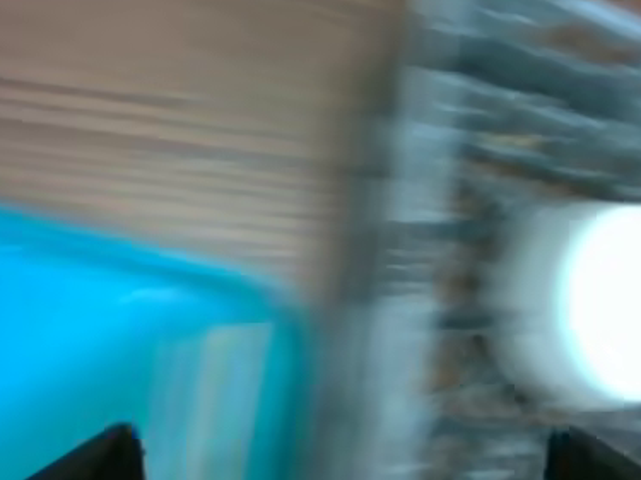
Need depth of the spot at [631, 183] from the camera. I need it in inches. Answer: I'd say 13.7 inches.
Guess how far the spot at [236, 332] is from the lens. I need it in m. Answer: 0.294 meters or so.
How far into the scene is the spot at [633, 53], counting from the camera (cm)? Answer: The spot at [633, 53] sits about 30.0 centimeters away.
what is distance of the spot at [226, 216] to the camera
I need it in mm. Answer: 306 millimeters.
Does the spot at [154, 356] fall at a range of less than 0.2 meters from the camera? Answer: no
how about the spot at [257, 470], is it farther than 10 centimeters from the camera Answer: yes
